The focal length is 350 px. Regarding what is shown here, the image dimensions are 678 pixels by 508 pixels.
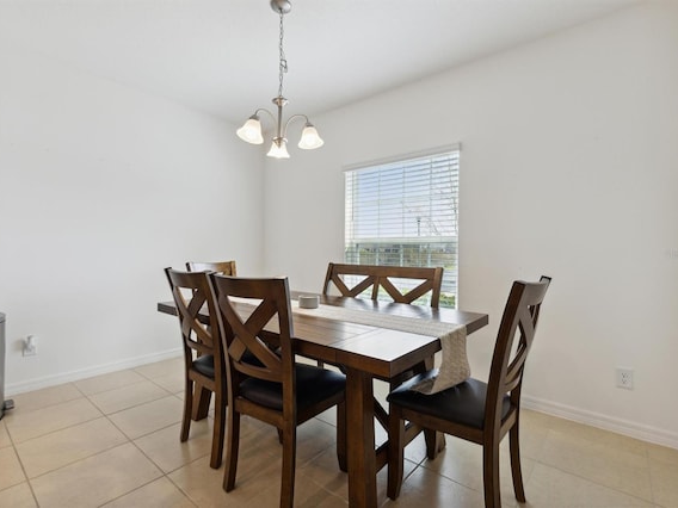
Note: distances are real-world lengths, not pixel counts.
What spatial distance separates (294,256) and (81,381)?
218 cm

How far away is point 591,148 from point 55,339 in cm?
402

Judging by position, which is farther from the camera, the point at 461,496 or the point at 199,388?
the point at 199,388

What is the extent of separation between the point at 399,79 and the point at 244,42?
4.19 ft

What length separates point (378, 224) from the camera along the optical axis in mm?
3249

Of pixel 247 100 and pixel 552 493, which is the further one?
pixel 247 100

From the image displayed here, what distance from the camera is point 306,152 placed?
3740mm

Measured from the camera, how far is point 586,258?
2.22 meters

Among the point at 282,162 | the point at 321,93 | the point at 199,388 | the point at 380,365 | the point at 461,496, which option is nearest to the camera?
the point at 380,365

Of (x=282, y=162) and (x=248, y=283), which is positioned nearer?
(x=248, y=283)

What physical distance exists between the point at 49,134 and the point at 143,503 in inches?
106

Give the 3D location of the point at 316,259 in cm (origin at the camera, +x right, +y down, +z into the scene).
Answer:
(-24, 5, 364)

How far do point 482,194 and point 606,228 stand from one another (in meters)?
0.77

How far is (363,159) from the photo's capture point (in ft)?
10.8

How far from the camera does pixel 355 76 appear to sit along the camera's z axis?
9.46ft

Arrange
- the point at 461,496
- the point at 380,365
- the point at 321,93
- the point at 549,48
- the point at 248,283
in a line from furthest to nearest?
1. the point at 321,93
2. the point at 549,48
3. the point at 461,496
4. the point at 248,283
5. the point at 380,365

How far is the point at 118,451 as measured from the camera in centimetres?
178

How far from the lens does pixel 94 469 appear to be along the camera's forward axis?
163 cm

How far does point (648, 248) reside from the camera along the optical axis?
2.04 m

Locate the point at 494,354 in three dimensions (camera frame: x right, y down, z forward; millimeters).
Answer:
(553, 359, 1258)

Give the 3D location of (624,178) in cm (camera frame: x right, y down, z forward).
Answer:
(168, -45, 210)

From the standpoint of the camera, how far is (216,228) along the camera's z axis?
373cm

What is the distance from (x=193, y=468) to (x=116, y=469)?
14.8 inches
